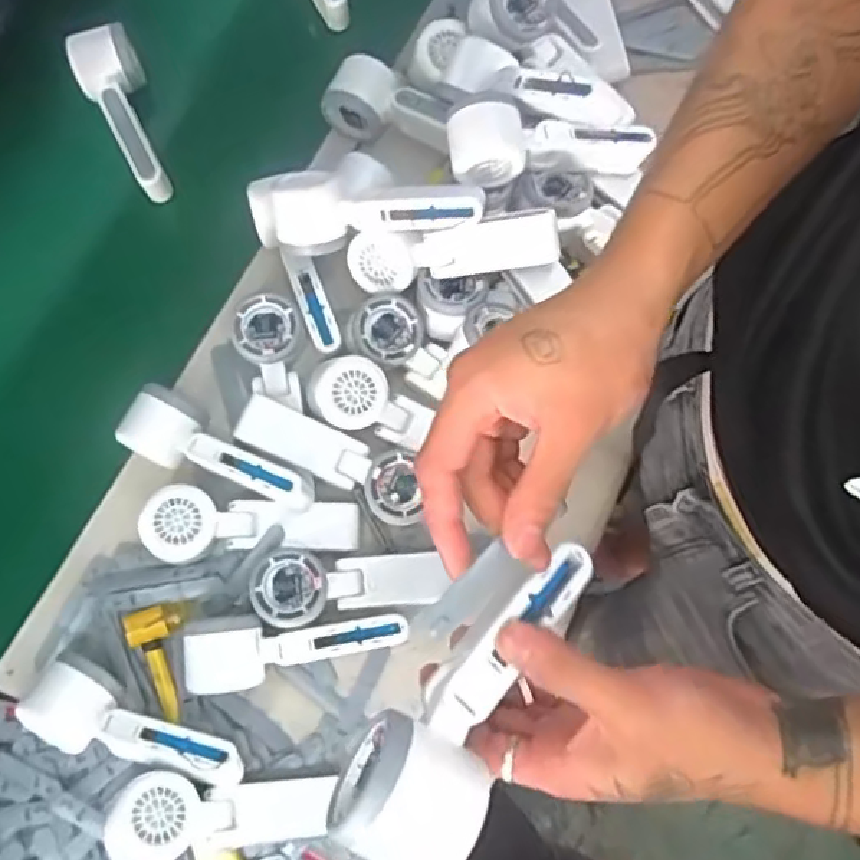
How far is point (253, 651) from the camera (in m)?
0.593
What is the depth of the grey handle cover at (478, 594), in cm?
36.7
